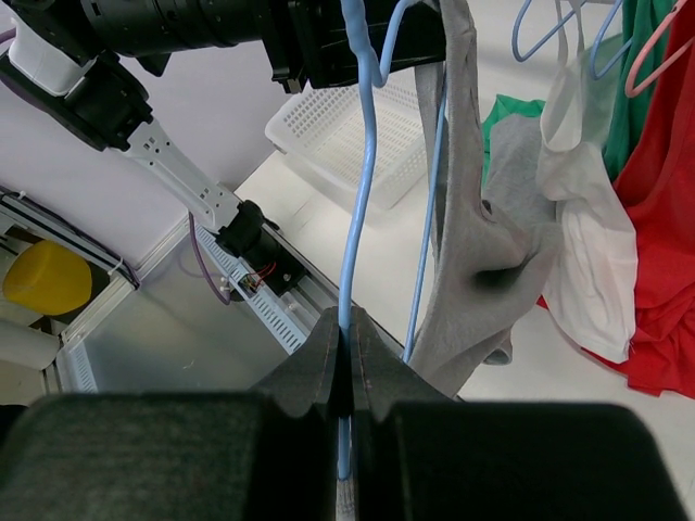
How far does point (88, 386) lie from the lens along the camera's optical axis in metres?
0.838

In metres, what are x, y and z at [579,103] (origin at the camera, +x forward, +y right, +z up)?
(0.391, 0.215, 0.151)

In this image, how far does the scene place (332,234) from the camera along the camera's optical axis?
76.2 cm

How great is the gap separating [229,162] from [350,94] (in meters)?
0.316

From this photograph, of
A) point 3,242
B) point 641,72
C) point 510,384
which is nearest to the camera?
point 641,72

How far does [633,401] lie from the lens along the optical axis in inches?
17.74

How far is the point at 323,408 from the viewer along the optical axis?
0.066 metres

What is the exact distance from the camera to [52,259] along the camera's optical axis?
6.936 feet

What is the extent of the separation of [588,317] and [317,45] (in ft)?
1.306

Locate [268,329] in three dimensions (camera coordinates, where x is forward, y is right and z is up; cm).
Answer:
(71.6, -13.5, -10.7)

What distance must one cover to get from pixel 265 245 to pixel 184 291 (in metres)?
0.246

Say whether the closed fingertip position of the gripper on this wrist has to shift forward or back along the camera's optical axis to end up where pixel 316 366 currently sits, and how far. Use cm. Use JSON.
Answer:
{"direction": "back", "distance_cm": 5.8}

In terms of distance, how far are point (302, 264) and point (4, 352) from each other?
2.180 feet

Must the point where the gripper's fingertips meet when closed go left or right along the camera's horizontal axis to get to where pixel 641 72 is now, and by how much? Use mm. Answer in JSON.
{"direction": "right", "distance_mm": 233}

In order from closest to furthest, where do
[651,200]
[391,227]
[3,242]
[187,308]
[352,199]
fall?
[651,200] → [391,227] → [352,199] → [187,308] → [3,242]

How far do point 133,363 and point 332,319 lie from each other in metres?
0.836

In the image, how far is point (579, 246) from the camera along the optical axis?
479mm

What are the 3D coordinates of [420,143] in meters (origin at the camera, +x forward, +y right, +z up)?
(0.640, 0.109, 0.185)

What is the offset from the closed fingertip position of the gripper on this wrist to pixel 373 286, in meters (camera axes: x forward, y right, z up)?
(0.521, 0.040, -0.014)

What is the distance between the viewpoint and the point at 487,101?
76.6 cm

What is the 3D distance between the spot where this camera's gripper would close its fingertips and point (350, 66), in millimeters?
159

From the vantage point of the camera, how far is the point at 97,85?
46.8 cm

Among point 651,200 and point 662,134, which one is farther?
point 651,200

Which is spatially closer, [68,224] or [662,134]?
[662,134]

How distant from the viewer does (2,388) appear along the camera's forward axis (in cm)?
145.7

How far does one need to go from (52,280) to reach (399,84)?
2.080 m

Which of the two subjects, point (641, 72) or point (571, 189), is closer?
point (641, 72)
